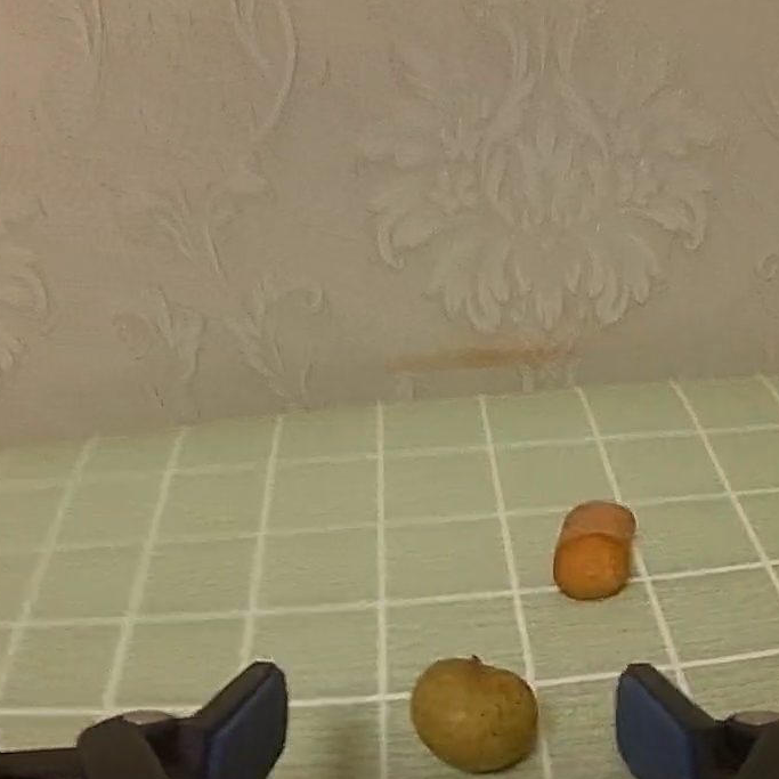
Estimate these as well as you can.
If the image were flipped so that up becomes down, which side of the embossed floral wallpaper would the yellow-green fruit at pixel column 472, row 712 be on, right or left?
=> right
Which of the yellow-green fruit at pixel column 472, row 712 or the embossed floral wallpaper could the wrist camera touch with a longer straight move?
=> the embossed floral wallpaper
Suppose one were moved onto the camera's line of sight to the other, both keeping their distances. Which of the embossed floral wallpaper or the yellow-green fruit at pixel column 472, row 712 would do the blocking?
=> the yellow-green fruit
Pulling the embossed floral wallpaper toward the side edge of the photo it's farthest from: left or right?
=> right
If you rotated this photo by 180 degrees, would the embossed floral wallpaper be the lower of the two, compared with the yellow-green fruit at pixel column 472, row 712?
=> yes
